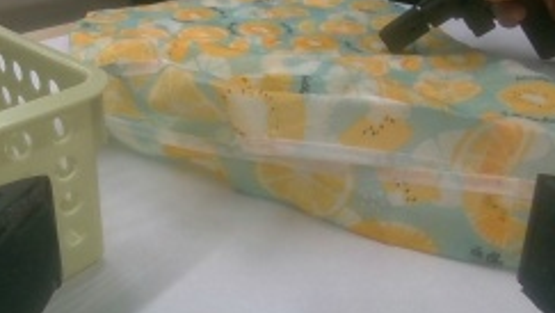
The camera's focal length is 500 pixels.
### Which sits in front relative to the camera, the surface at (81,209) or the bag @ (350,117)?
surface at (81,209)

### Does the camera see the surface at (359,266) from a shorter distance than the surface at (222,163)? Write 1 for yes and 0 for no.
1

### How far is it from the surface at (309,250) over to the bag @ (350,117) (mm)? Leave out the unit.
61

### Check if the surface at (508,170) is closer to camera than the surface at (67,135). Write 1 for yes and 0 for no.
0

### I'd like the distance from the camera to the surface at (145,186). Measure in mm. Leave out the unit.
254

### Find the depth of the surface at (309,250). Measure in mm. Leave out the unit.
220

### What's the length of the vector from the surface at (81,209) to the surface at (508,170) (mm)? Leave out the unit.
170

